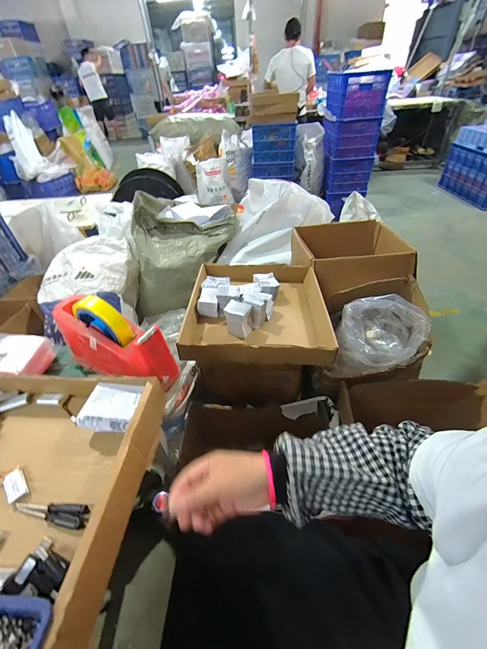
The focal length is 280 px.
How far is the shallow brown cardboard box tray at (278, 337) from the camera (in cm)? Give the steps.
Edges: (177, 340), (337, 344)
True size ≈ 45.3 cm
Apparent size = sqrt((337 - 177)^2 + (344 - 340)^2) = 160 px
Distance from the camera = focal length * true size / apparent size = 280 * 45.3 / 160 = 79.3 cm
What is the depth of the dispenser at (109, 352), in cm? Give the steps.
Edges: (52, 313), (179, 375)
True size ≈ 21.4 cm
Apparent size = sqrt((179 - 52)^2 + (375 - 313)^2) = 141 px
Distance from the camera = focal length * true size / apparent size = 280 * 21.4 / 141 = 42.5 cm
